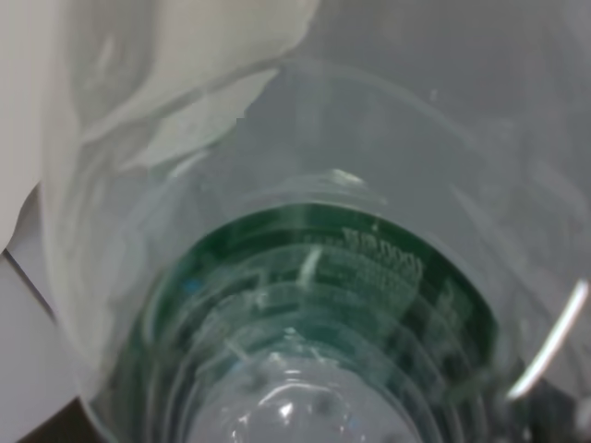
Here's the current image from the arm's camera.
- Would you say the surface at (20,345) lies more than 70 centimetres from where the camera is? True or false?
- False.
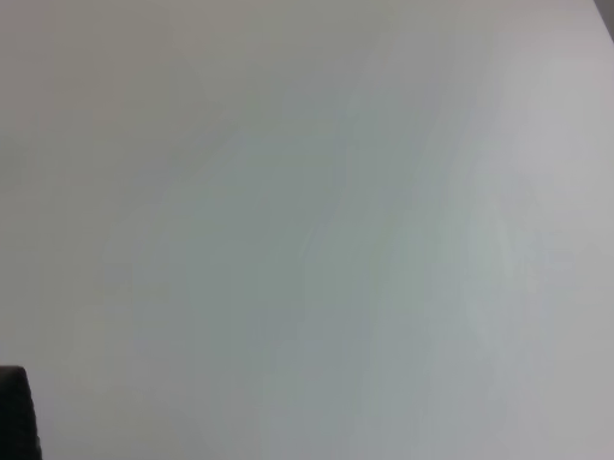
- Would you say the surface at (558,339) lies more than 26 centimetres from where the camera is? True or false?
- True.
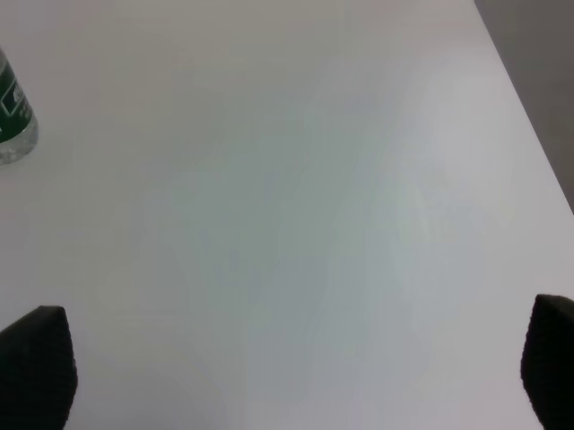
- Would you say the surface at (502,318) lies more than 80 centimetres from where the camera is? True or false?
- False.
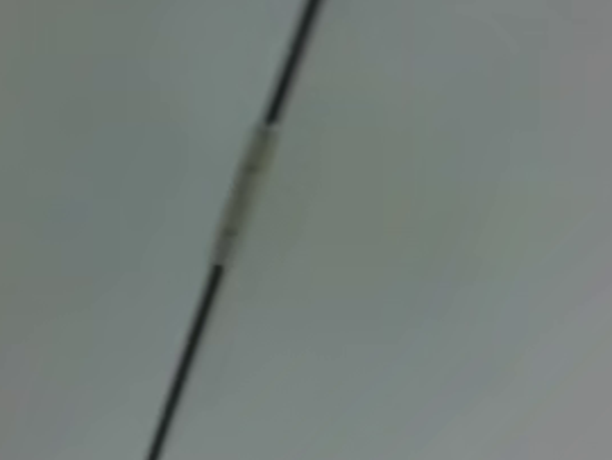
- Would you say the surface at (123,325) lies more than 70 centimetres from where the camera is? True or false?
- False.
